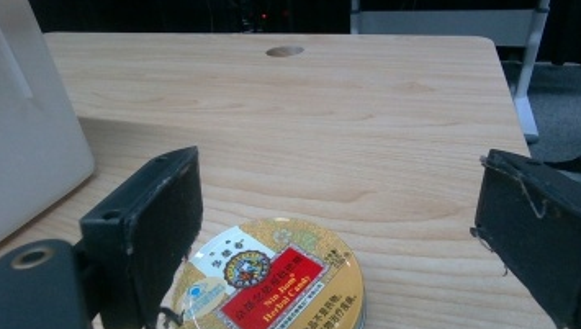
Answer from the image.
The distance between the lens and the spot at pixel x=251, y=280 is 13.6 cm.
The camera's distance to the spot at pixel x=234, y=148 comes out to 26.5 cm.
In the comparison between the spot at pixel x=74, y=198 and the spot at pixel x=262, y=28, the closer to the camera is the spot at pixel x=74, y=198.
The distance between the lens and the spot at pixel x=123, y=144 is 28.7 cm.
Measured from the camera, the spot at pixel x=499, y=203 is 8.4 cm away.
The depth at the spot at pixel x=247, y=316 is 12.4 cm.
